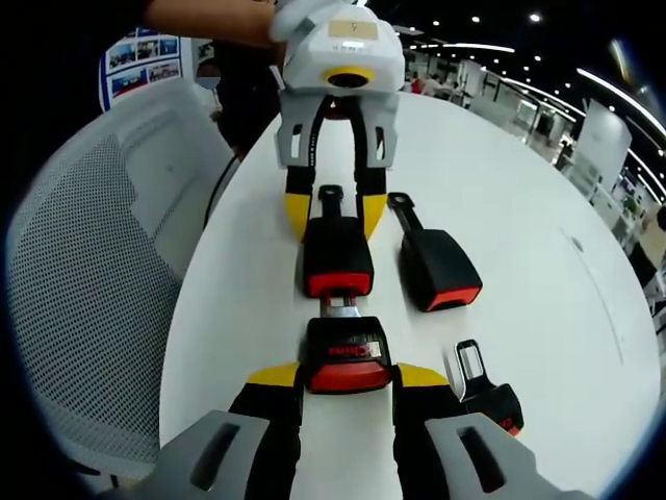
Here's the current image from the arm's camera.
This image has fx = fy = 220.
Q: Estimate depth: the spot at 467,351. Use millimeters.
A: I'd say 140 millimeters.
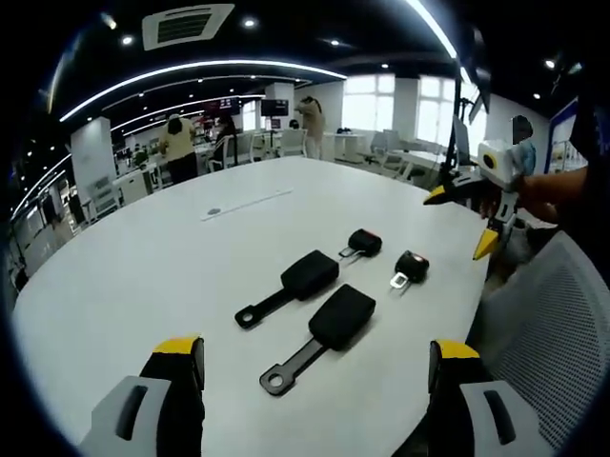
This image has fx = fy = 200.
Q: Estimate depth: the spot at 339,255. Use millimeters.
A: I'd say 340 millimeters.
